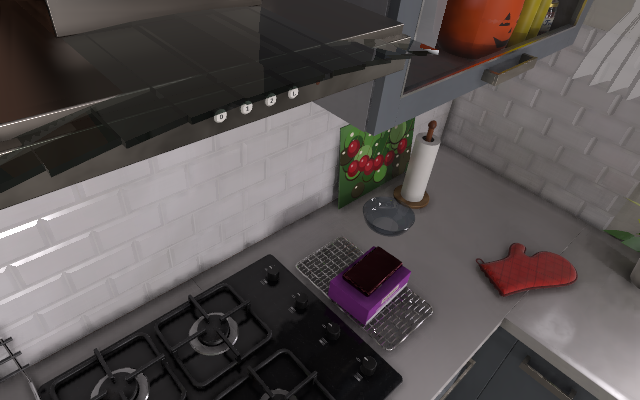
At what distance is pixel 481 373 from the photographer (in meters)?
1.37

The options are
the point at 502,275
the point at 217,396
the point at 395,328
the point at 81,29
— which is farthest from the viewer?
the point at 502,275

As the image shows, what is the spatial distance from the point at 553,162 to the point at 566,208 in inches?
7.02

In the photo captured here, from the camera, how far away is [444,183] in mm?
1632

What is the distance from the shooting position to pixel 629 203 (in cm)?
140.6

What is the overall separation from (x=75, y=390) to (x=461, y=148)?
154.1 cm

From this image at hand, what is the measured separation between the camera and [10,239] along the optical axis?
30.24 inches

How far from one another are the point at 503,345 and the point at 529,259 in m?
0.27

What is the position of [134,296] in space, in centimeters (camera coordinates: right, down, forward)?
(-45.9, 23.9, 106.1)

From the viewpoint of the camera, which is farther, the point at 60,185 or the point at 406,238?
the point at 406,238

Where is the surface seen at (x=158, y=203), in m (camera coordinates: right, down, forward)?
(-0.362, 0.008, 0.962)

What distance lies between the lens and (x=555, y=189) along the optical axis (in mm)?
1563

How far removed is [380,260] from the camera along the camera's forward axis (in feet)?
3.81

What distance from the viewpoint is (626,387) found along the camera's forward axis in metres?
1.05

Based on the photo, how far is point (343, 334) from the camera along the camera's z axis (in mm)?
1083

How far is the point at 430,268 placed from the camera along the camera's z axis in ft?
4.24

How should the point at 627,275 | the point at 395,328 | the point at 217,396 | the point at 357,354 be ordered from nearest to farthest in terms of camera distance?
1. the point at 217,396
2. the point at 357,354
3. the point at 395,328
4. the point at 627,275

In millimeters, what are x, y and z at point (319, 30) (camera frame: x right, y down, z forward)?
(-1, -201, 508)

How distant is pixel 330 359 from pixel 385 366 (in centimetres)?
13.3

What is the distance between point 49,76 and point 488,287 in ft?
3.95

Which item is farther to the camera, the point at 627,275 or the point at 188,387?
the point at 627,275

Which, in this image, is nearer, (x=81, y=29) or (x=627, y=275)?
(x=81, y=29)

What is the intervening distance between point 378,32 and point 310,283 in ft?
2.66
